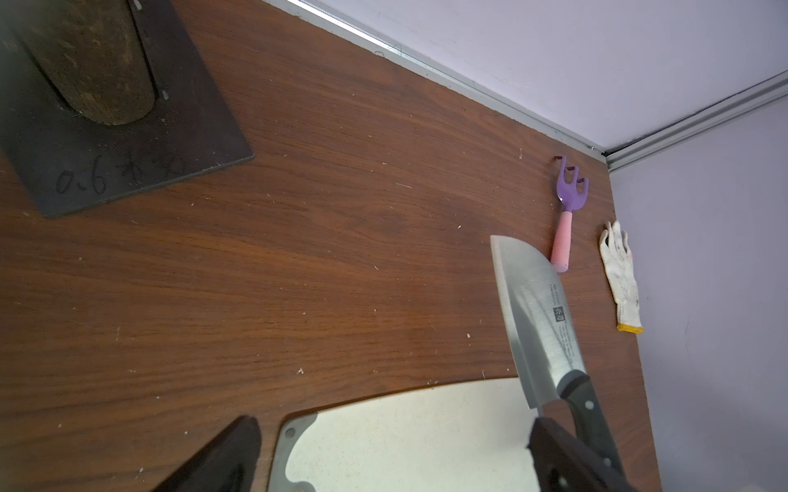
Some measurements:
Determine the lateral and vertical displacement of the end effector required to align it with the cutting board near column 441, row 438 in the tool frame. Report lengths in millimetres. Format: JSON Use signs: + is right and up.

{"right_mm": 51, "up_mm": -204}

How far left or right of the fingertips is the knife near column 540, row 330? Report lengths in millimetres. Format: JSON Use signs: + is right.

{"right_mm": 138}

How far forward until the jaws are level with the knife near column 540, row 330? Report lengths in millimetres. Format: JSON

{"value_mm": 142}

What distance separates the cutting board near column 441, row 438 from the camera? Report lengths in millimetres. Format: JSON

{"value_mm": 297}

